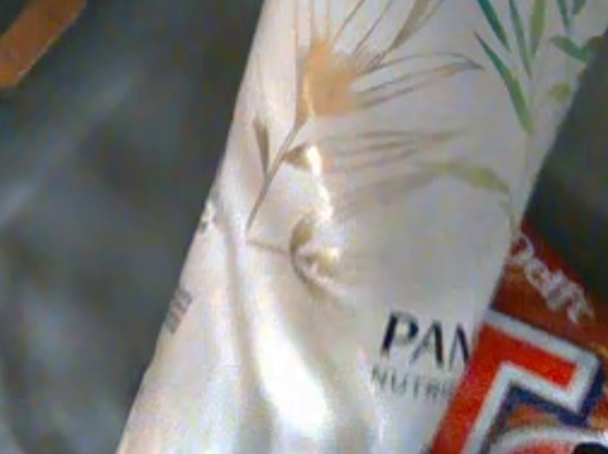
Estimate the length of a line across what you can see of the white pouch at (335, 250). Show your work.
True size ≈ 4.6 cm
Edge pixels: (204, 210), (489, 297)
Size in pixels = √((489 - 204)² + (297 - 210)²) = 298 px
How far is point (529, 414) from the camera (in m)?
0.126
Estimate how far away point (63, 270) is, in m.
0.187
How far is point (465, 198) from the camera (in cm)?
10.5
